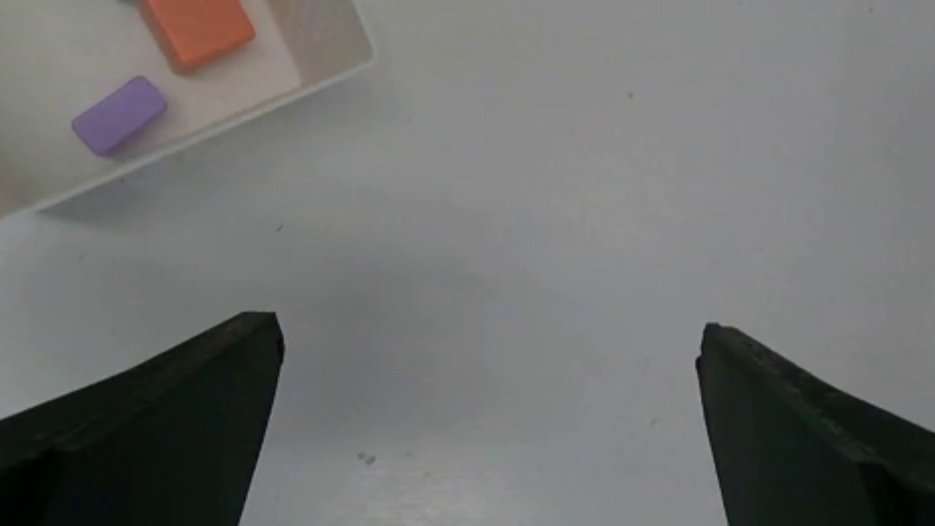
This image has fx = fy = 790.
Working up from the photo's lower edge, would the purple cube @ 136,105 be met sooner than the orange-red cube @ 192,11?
yes
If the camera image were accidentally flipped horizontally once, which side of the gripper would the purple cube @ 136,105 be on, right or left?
right
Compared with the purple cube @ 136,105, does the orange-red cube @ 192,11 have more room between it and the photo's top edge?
no
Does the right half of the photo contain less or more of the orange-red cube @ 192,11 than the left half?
less
